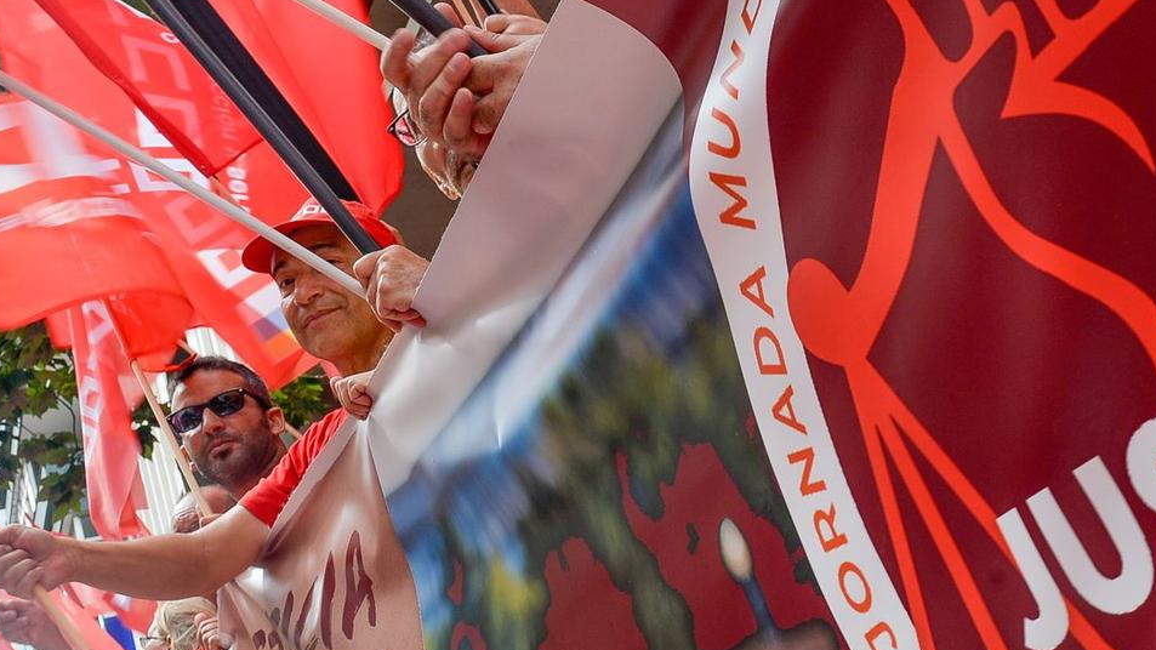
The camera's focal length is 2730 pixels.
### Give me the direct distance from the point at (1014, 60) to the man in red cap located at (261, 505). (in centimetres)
200.2 cm

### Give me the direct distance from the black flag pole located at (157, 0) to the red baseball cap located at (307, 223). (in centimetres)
46.9 cm

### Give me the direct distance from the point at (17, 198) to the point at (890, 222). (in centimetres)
301.4 cm

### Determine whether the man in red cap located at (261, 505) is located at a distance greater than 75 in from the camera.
yes

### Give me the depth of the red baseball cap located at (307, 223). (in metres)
4.284 m

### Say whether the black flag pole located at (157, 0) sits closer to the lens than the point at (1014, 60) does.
no

